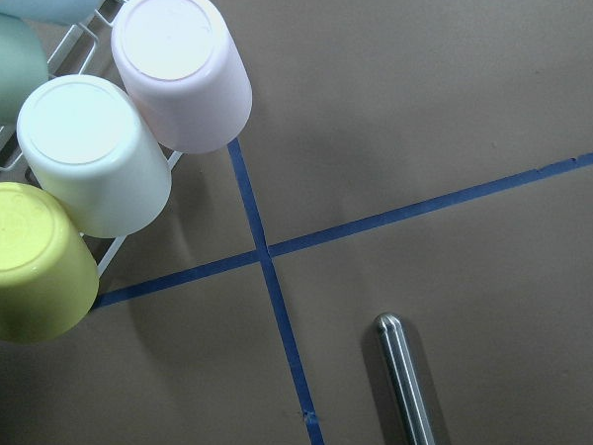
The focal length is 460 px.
Query: the depth at point column 247, row 331?
(A) 14 inches
(B) 7 inches
Result: A
Query: Check which of point column 461, row 157 and point column 127, row 153 is farther from the camera.
(A) point column 461, row 157
(B) point column 127, row 153
Result: A
Query: What's the length of the vector from point column 425, row 170 to point column 127, row 153?
(A) 9 inches
(B) 6 inches
Result: A
Query: Estimate the true distance between point column 247, row 331 and point column 461, row 157.
(A) 14 inches
(B) 39 inches
(C) 9 inches
(D) 24 inches
Result: C
